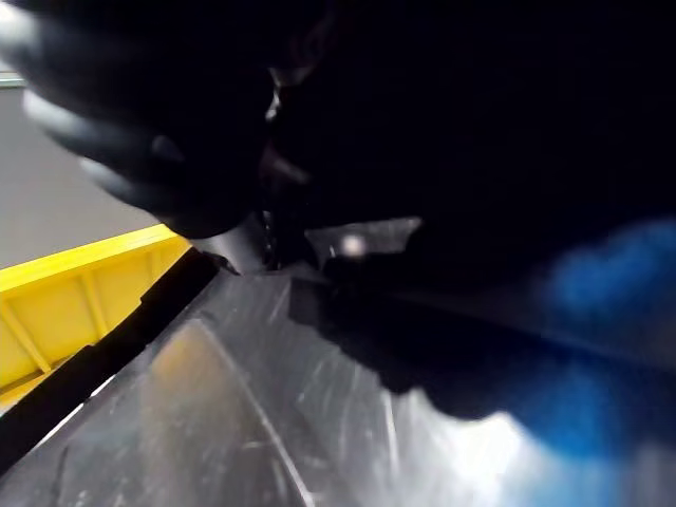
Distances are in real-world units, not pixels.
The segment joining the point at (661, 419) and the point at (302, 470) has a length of eleven centimetres.
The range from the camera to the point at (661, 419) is ten centimetres.
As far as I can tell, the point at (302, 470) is nine centimetres from the camera.
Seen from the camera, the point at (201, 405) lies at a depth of thirteen centimetres.
